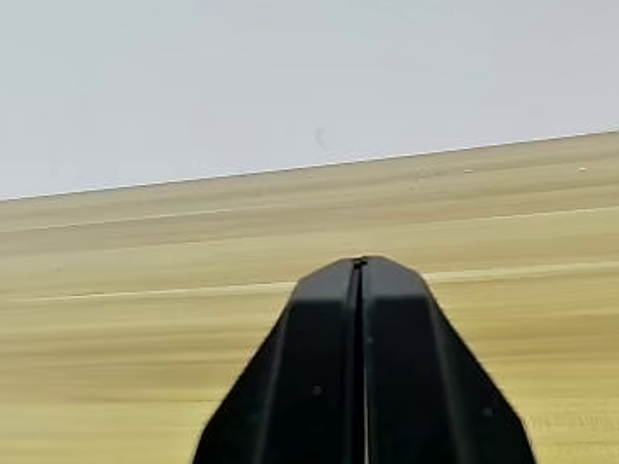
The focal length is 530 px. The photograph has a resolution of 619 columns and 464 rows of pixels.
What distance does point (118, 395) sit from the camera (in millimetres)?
278

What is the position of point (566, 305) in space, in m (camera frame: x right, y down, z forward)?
(0.140, 0.041, 0.274)

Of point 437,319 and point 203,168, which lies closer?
point 437,319

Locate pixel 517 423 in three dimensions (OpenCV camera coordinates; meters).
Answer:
(0.025, 0.023, 0.062)

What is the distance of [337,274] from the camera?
0.088m

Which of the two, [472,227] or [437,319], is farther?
[472,227]

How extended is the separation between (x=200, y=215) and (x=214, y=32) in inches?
8.75

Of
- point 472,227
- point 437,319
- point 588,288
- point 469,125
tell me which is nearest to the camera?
point 437,319

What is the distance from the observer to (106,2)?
64.6cm

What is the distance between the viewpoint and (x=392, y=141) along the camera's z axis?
24.33 inches

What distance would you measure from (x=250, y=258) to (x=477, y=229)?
18.0cm

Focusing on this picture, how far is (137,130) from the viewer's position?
0.709 metres

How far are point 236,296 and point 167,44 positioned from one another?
41.0 cm

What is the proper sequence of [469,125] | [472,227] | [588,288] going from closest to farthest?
[588,288], [472,227], [469,125]

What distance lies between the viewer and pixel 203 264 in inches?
16.92

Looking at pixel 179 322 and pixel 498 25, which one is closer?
pixel 179 322

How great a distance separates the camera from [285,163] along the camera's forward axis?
0.663 m

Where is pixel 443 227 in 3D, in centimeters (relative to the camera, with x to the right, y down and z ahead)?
(10.6, -0.3, 41.0)

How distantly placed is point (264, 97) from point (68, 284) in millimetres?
322

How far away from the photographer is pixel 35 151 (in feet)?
2.493

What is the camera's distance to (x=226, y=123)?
0.674m

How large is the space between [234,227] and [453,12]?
0.319m

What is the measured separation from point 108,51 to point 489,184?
1.598ft
